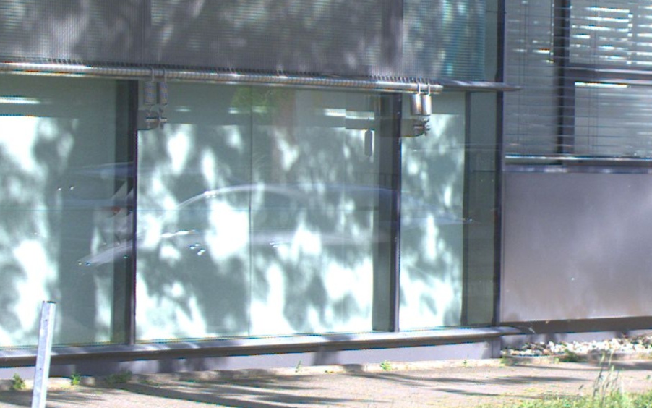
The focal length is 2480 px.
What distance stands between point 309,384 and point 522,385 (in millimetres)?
1418

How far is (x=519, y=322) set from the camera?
55.9ft

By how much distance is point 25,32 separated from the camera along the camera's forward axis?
558 inches

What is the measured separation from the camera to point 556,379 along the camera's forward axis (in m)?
16.2

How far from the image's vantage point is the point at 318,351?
15.9 metres

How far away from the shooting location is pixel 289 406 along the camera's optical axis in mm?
14028

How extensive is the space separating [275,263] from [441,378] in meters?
1.30

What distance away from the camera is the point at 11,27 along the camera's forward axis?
46.3 ft

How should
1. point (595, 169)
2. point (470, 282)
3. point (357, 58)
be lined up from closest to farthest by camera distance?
point (357, 58) → point (470, 282) → point (595, 169)

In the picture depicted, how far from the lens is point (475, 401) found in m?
14.8

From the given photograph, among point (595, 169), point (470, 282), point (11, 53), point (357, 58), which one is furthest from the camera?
point (595, 169)

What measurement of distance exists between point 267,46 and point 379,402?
2.40 metres

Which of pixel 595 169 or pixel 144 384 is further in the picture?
pixel 595 169

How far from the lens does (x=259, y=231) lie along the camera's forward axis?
15.8m

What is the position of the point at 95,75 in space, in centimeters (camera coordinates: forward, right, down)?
(1442, -134, -74)

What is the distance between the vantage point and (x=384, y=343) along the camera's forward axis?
1613 cm

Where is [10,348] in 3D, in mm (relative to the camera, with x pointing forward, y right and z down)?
(17690, -2258, 1024)

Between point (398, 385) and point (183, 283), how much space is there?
58.5 inches

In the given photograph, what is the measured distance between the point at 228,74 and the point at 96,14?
1029mm

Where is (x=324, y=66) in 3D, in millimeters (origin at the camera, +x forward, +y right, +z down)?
(15715, -7, -861)

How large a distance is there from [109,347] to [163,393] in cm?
345

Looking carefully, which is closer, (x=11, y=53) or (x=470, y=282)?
(x=11, y=53)
